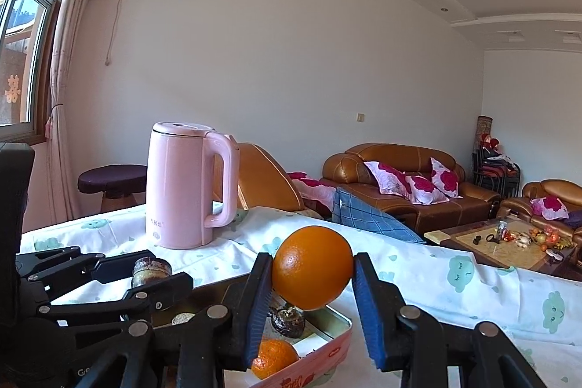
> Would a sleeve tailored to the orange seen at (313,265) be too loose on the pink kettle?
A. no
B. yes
A. no
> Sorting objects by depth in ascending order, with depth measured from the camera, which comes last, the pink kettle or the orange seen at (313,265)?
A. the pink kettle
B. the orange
A. the pink kettle
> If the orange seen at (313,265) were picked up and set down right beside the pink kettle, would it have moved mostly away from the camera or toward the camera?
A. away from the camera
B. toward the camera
A. away from the camera
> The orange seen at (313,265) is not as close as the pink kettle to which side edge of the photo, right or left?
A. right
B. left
B. left
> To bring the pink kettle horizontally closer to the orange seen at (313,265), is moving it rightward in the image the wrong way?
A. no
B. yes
A. no
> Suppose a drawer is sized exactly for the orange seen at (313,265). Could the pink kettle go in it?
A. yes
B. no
B. no
